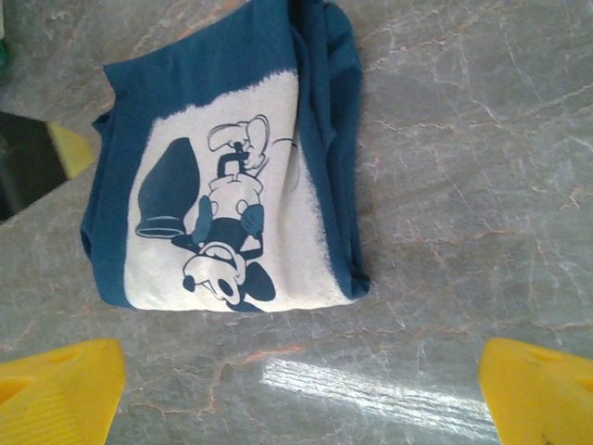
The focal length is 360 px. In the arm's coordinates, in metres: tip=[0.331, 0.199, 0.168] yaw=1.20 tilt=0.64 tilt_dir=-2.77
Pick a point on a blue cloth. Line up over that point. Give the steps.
Blue cloth: at (198, 201)
Going straight down, the gripper lands at: (408, 274)
Gap right in the image ≈ -0.127 m
Gap up in the image ≈ 0.048 m
Image right, in the arm's axes = (cos(yaw), sin(yaw)) = (cos(1.20), sin(1.20)) = (0.362, 0.932)
Image up, in the arm's axes = (-sin(yaw), cos(yaw)) = (-0.932, 0.362)
Move = gap right × image right + gap up × image up = -0.127 × (0.362, 0.932) + 0.048 × (-0.932, 0.362) = (-0.091, -0.101) m
New position = tip + move = (0.331, 0.199) + (-0.091, -0.101) = (0.240, 0.098) m
Length of the move = √((-0.091)² + (-0.101)²) = 0.136 m
Lined up before moving (within 0.02 m)? 0.136 ≥ 0.02, so no
